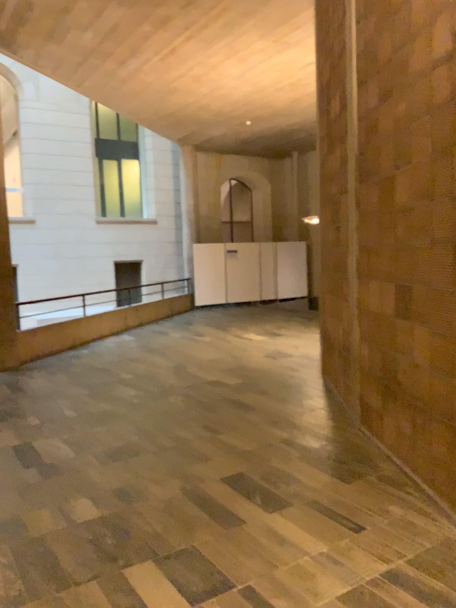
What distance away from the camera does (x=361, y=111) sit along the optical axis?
4066mm

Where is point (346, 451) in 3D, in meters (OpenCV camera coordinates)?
(0.91, 1.15, 3.92)

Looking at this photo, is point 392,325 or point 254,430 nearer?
point 392,325

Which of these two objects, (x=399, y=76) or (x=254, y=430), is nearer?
(x=399, y=76)

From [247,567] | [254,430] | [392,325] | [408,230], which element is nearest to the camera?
[247,567]

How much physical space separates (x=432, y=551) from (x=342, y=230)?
2770 millimetres

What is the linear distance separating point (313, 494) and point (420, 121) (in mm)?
2394

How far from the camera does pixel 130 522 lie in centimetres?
298

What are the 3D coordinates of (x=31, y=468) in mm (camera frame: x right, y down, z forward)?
(-1484, 1241, 3809)

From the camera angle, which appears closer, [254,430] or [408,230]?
[408,230]

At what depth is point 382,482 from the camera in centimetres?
337

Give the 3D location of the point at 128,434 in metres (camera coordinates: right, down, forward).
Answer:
(-0.88, 1.16, 4.45)

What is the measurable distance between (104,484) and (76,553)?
0.80 metres

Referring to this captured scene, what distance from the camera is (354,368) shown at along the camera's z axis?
4480mm

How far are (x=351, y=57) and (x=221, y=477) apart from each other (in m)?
3.46

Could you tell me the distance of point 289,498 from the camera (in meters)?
3.20

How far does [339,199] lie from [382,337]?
4.68ft

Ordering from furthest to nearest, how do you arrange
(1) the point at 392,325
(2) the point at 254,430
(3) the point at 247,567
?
(2) the point at 254,430
(1) the point at 392,325
(3) the point at 247,567

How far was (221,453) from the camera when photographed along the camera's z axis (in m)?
3.96

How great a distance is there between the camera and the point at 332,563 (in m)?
2.54

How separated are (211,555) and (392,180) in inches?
102

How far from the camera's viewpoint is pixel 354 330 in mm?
4457

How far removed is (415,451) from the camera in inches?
128
